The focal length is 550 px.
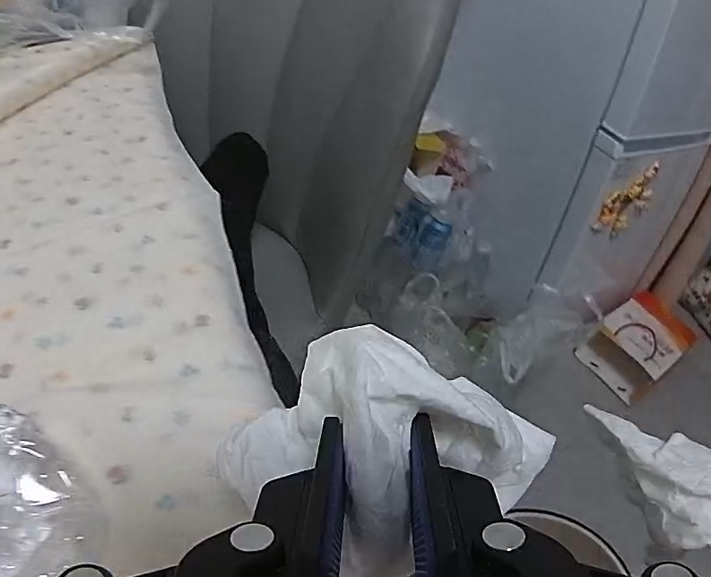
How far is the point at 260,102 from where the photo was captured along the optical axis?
698 millimetres

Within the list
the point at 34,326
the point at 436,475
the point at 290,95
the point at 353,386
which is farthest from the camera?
the point at 290,95

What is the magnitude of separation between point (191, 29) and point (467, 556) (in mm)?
752

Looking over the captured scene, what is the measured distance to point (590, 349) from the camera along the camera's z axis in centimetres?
124.7

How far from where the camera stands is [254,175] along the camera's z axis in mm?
583

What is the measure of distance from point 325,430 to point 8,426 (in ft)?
0.395

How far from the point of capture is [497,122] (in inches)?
42.51

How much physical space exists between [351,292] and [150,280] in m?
0.408

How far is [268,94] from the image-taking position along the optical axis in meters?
0.690

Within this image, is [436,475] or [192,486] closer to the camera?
[436,475]

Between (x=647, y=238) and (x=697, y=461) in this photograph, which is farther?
(x=647, y=238)

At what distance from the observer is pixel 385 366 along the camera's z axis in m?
0.116

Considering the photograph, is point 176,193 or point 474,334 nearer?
point 176,193

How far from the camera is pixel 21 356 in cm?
20.0

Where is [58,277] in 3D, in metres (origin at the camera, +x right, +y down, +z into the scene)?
(-0.141, -0.006, 0.236)

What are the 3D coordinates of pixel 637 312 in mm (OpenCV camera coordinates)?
(696, 58, 1240)

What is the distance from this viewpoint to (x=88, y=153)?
0.315 m

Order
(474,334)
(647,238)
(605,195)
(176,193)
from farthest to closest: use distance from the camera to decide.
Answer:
1. (647,238)
2. (474,334)
3. (605,195)
4. (176,193)

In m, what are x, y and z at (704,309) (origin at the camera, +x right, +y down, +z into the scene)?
(1.008, 0.059, 1.368)

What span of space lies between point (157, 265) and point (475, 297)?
1.007 metres

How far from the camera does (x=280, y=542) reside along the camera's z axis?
7.7 centimetres

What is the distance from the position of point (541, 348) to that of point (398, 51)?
637 mm

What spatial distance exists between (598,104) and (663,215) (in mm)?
422
